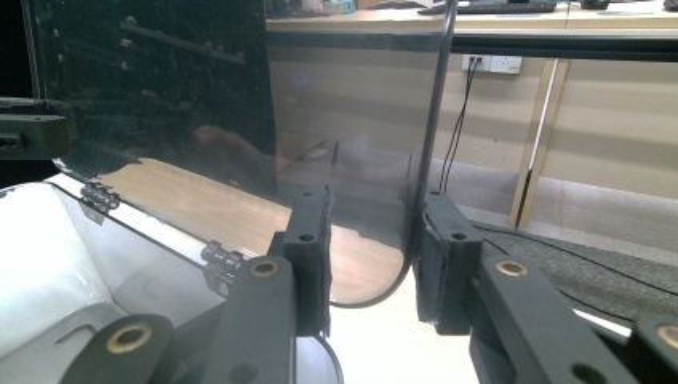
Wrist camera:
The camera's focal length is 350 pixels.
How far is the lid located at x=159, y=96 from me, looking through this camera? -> It's about 7 in away.
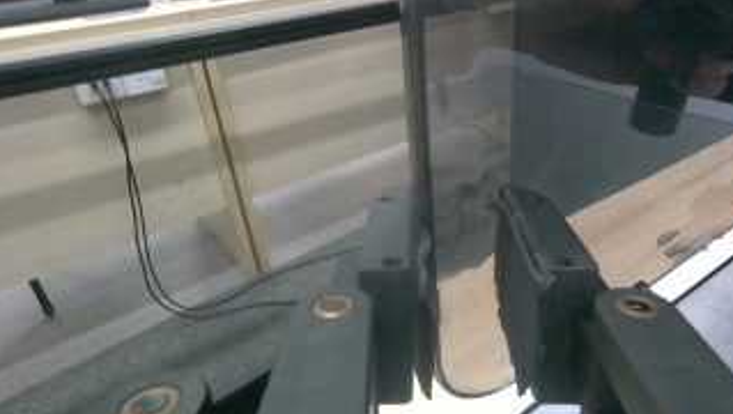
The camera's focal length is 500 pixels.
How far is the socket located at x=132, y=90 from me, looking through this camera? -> It's about 43 in away.
